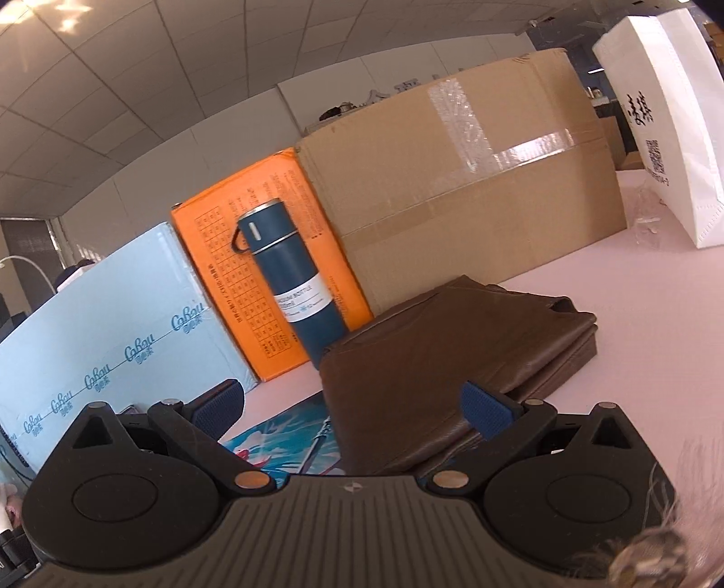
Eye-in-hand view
Find a cardboard box and give the pixel.
[475, 181]

dark blue vacuum bottle visible?
Yes

Range to the point at [159, 62]?
185.3 centimeters, roughly.

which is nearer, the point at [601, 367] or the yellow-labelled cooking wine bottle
I can't spot any yellow-labelled cooking wine bottle.

